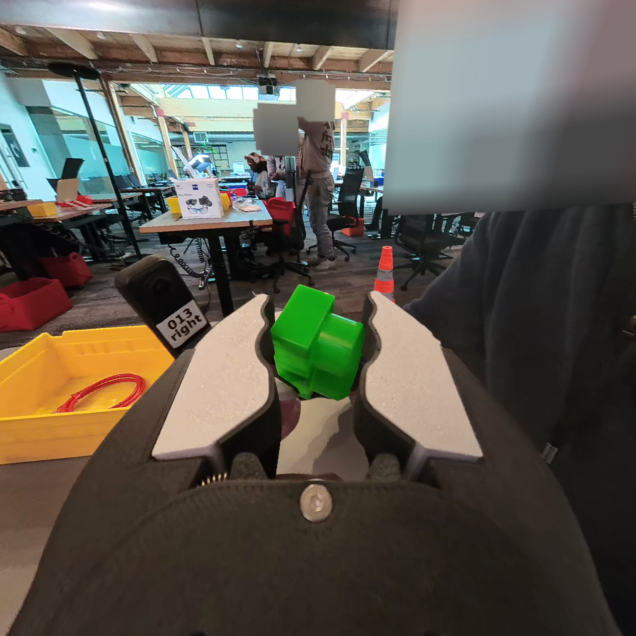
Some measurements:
[request] Range to the white box seen at [199, 199] in cm? Roughly is fine.
[reply] The white box seen at [199, 199] sits 170 cm from the camera.
[request] camera-to-dark jacket seen at [533, 344] minus camera-to-green block seen at [316, 347] in cm? Roughly is fine.
[reply] Behind the green block seen at [316, 347], at a greater camera distance, sits the dark jacket seen at [533, 344], by 16 cm.
[request] What depth does the camera see the spot at [336, 218] at in cm? Roughly is fine.
[reply] In this image, the depth of the spot at [336, 218] is roughly 336 cm.
[request] Which object has the greater depth, the yellow bin seen at [51, 430] or the orange traffic cone seen at [385, 272]?
[reply] In terms of distance to the camera, between the yellow bin seen at [51, 430] and the orange traffic cone seen at [385, 272] the larger belongs to the orange traffic cone.
[request] In three-dimensional space, how far apart are the green block seen at [316, 347] and the dark jacket seen at [533, 344] in cm? Roughly is fine.
[reply] The distance of the green block seen at [316, 347] from the dark jacket seen at [533, 344] is about 28 cm.
[request] Tell me if the spot at [476, 350] is farther away than the spot at [244, 223].
[reply] nope
[request] How far away from the viewer does the spot at [294, 344] sit in cm? Roughly is fine.
[reply] The spot at [294, 344] appears at a camera distance of 12 cm.
